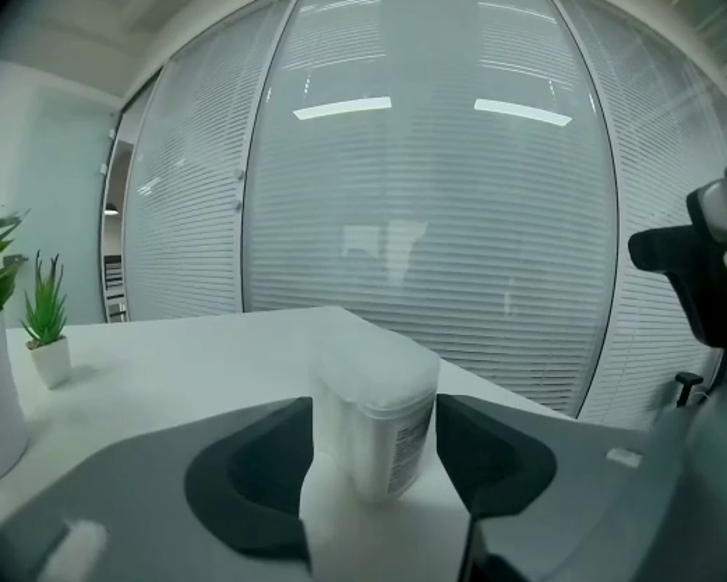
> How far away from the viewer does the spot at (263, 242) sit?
23.3 inches, roughly.
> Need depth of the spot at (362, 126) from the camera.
18.7 inches from the camera.
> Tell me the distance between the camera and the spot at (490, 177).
Roughly 16.2 inches.
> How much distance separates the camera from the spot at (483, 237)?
17.2 inches from the camera.
